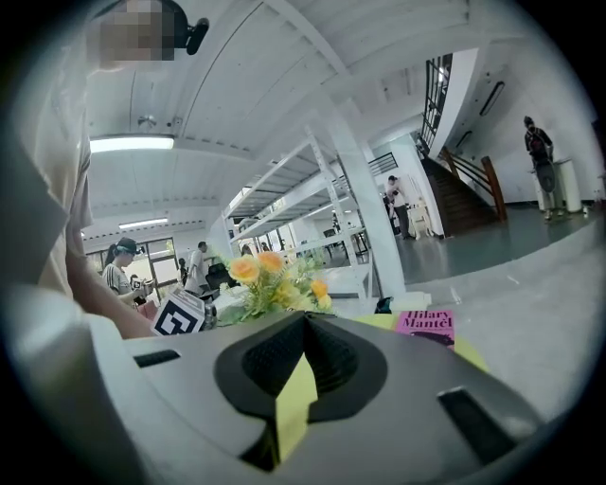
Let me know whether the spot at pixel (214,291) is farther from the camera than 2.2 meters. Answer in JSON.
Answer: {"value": false}
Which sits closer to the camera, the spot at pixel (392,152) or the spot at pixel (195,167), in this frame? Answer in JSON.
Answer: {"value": "spot at pixel (195,167)"}
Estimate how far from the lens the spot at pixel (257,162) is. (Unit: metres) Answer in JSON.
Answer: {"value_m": 2.35}
